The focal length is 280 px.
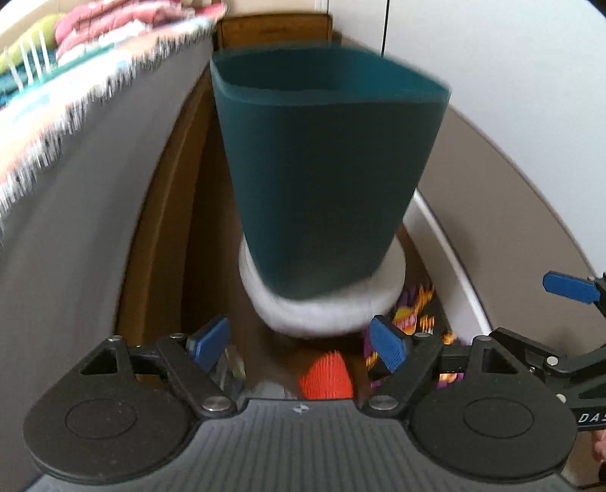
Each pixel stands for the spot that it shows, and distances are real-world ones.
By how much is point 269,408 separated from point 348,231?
0.249m

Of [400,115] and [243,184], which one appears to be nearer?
[400,115]

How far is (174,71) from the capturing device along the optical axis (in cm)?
43.7

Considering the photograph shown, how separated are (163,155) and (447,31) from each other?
593 mm

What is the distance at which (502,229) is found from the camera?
0.381 m

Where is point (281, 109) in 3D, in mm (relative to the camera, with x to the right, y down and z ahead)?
(-12, -91, 167)

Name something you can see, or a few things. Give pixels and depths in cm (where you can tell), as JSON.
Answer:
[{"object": "teal bin", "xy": [325, 170], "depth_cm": 21.4}, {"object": "grey skirting", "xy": [511, 196], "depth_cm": 34.9}, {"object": "bed", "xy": [75, 158], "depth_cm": 17.6}, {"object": "clear wrapper", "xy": [227, 368]}]

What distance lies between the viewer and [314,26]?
907mm

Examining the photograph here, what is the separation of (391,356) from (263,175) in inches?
6.65

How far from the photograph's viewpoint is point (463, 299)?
490 millimetres

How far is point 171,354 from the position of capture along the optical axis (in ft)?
0.276

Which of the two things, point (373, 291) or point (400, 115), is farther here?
point (373, 291)

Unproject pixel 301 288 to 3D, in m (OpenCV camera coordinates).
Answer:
(0.002, 0.049, 0.362)

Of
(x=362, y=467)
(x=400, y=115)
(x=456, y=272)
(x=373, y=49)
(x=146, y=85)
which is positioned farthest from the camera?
(x=373, y=49)

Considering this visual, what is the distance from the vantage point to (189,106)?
581mm

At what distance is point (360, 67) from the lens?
12.87 inches

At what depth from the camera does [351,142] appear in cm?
19.4

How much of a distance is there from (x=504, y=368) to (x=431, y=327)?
495 mm
